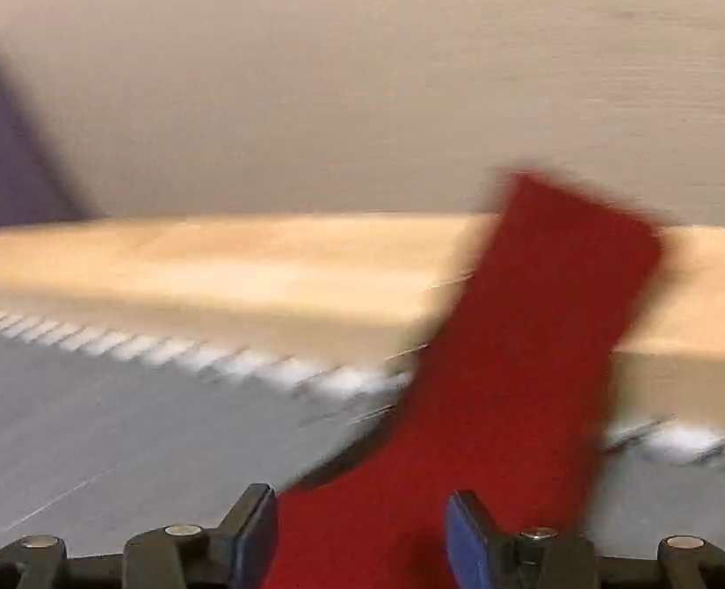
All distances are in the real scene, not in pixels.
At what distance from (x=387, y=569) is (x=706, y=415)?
12.9 centimetres

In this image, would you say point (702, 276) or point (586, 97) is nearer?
point (702, 276)

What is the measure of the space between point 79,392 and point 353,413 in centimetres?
21.3

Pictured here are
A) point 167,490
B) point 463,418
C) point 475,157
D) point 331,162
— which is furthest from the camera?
point 331,162

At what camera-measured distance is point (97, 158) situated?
102.8 centimetres

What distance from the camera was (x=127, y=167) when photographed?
1.007 meters

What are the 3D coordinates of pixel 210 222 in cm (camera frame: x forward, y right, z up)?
(42.0, -9.8, 4.7)

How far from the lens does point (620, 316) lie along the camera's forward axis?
0.736 ft

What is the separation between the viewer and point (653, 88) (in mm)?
538

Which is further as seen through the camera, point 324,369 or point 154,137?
point 154,137

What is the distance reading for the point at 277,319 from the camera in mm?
321

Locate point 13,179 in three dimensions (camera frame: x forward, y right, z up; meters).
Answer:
(1.017, -0.598, 0.207)

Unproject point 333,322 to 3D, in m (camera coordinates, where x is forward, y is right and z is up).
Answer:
(0.301, -0.013, -0.012)

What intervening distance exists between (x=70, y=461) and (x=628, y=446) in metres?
0.306

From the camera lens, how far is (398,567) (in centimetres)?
21.4

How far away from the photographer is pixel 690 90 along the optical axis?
0.520 m

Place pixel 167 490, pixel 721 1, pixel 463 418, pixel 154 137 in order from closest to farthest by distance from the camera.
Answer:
pixel 463 418 < pixel 167 490 < pixel 721 1 < pixel 154 137

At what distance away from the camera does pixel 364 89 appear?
0.701 meters

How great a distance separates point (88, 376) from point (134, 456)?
0.105 metres

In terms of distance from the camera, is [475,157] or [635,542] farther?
[475,157]

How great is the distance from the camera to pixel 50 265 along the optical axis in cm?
47.6

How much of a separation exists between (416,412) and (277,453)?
3.27 inches

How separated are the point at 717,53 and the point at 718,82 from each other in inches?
1.13
